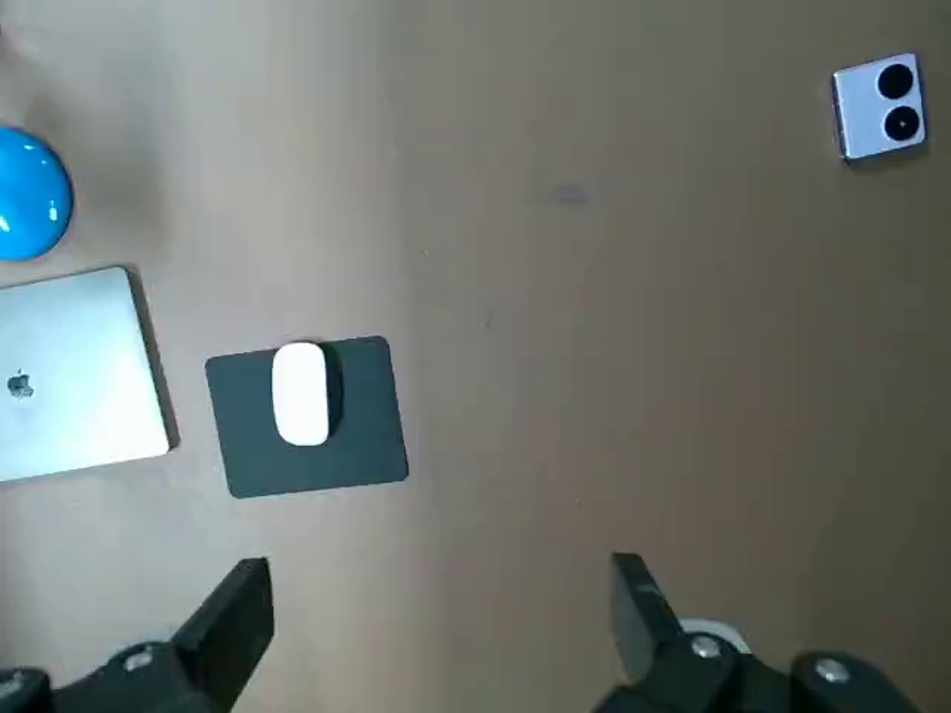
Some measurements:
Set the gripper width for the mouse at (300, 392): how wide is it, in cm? approx. 6.0 centimetres
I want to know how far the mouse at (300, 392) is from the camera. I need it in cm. approx. 61.2 centimetres
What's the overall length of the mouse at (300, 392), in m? approx. 0.113 metres
